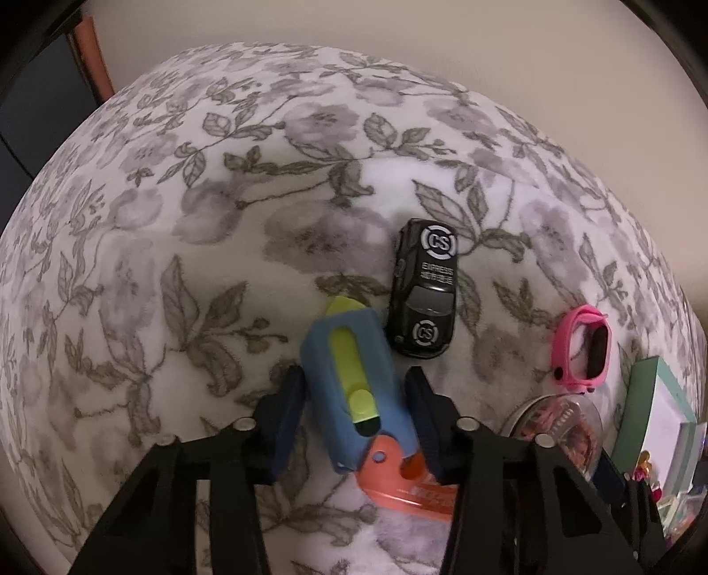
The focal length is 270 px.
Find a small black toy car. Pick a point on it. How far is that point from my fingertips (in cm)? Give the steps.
Where the fingertips would meet: pixel (352, 374), depth ≈ 13.1 cm
Small black toy car: pixel (421, 304), depth ≈ 12.1 cm
Ahead = object depth - fingertip depth = 12.1 - 13.1 = -1.0 cm
Right of the fingertips ≈ 3.1 cm
Down from the fingertips ≈ -3.5 cm
Straight-line distance = √(ahead² + right² + down²) = √((-1.0)² + 3.1² + (-3.5)²) = 4.8 cm
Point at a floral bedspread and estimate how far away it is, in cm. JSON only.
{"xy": [244, 186], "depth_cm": 16.0}
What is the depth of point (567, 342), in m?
0.126
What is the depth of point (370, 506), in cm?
10.7
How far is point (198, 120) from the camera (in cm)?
18.8
